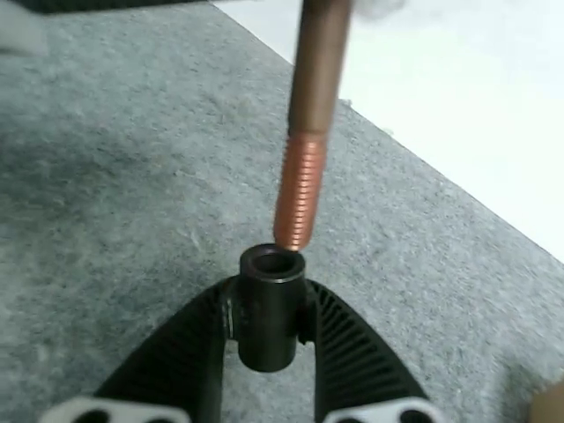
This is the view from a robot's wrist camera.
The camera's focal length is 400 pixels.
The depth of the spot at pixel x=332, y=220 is 30.4 cm.
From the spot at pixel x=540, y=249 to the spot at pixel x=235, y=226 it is 31.2 cm.
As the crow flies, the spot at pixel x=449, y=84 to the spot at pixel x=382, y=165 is 10.3 cm.
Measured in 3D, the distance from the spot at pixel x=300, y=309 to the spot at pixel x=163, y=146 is 21.1 cm.
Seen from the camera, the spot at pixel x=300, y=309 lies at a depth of 11.8 cm.
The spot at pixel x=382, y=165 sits 39.5 cm from the camera.
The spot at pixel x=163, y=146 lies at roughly 28.9 cm from the camera.
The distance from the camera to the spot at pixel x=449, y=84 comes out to 39.4 cm.
